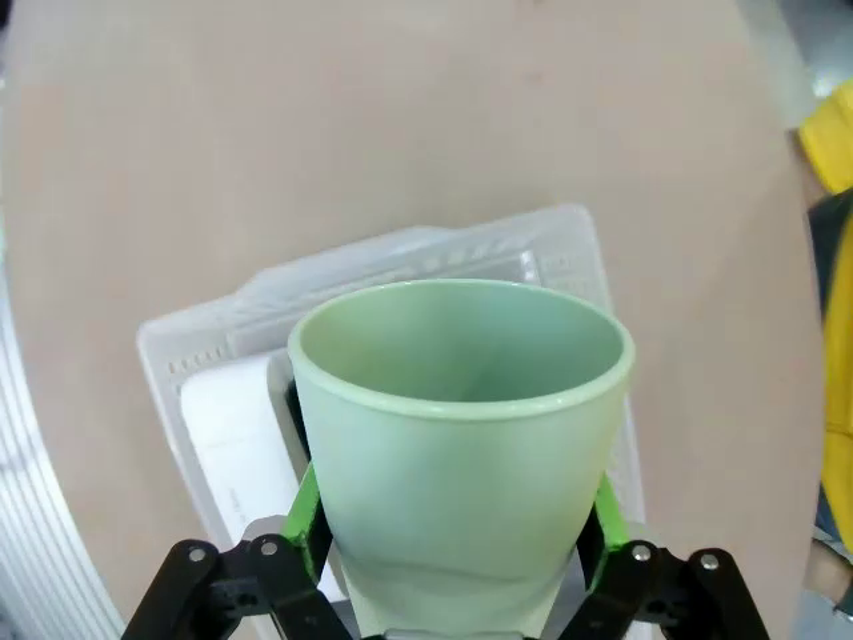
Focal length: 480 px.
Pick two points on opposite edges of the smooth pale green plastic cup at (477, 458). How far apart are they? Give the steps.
Real size ≈ 5.9 cm
Edges: (313, 458), (607, 458)
Size in pixels = 607 - 313 = 294 px
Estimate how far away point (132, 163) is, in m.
0.263
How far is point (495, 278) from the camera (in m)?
0.261
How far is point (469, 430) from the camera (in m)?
0.071
